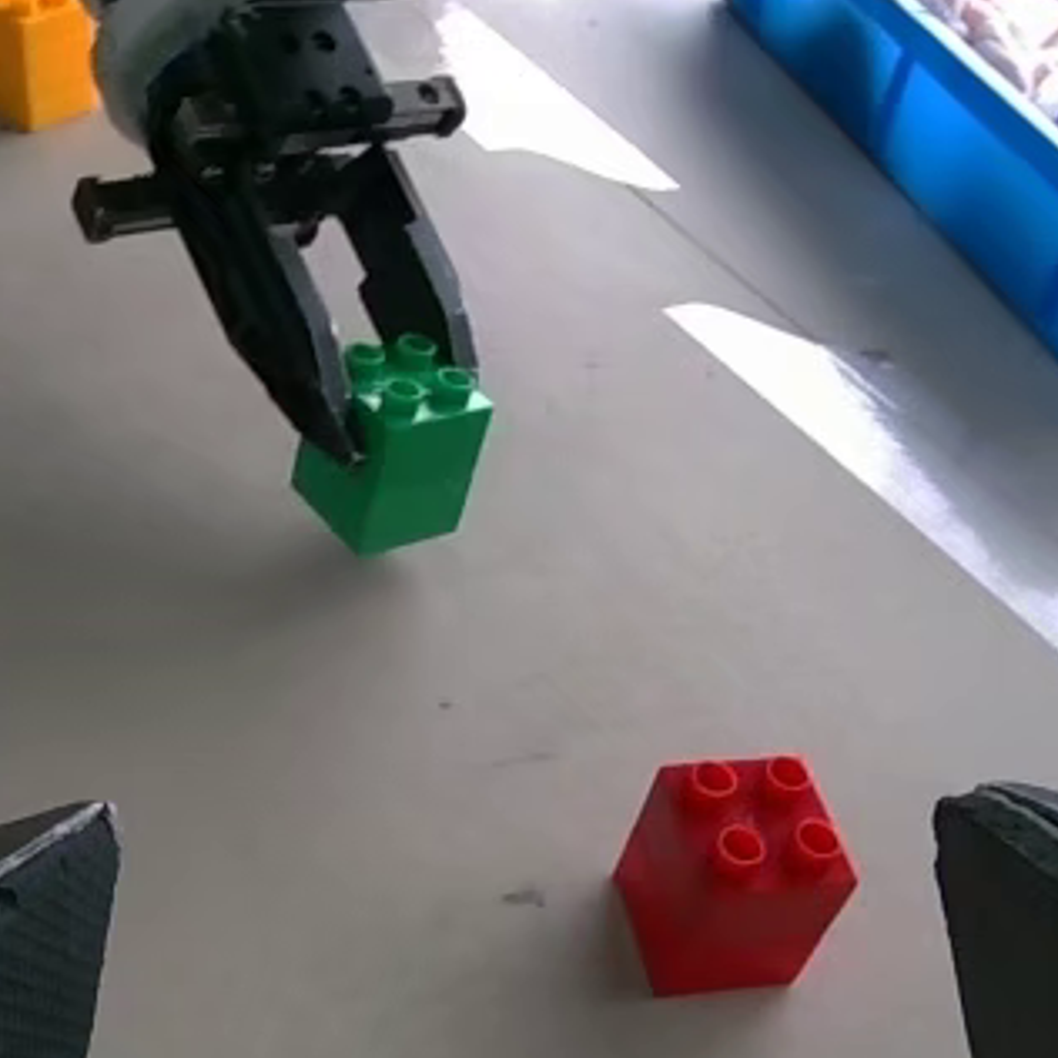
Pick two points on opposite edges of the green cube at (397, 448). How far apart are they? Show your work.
True size: about 4.8 cm
Endpoints: (349, 549), (438, 365)
Size in the image = sqrt((438 - 349)^2 + (549 - 365)^2) = 204 px
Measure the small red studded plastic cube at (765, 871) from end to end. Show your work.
True size: about 4.7 cm
Endpoints: (618, 883), (851, 865)
Size in the image = sqrt((851 - 618)^2 + (883 - 865)^2) = 234 px
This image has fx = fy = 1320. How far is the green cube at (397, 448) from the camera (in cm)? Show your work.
Depth = focal length * true size / size in the image = 1320 * 4.8 / 204 = 31.1 cm
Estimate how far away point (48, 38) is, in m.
0.42
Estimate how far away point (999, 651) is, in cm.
33.3
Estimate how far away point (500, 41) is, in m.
0.54
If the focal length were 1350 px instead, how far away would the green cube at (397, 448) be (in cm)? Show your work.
Depth = focal length * true size / size in the image = 1350 * 4.8 / 204 = 31.8 cm
